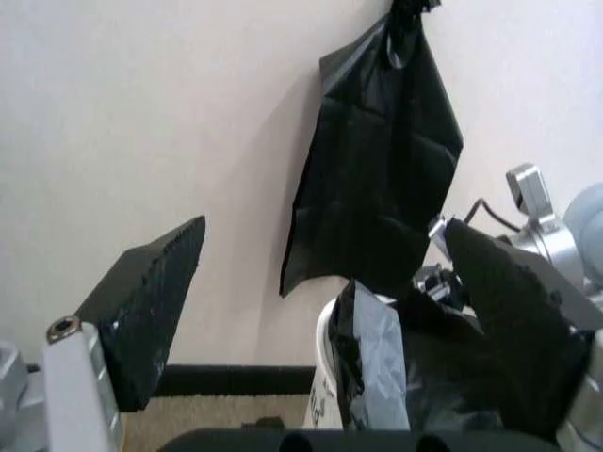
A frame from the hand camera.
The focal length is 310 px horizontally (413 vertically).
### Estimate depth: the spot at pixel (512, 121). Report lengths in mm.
624

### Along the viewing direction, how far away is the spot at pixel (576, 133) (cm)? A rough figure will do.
70

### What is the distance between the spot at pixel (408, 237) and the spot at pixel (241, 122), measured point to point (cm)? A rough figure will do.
33

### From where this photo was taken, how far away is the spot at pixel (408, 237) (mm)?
553

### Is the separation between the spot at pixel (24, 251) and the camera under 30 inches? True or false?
true

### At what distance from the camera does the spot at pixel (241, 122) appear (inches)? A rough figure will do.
18

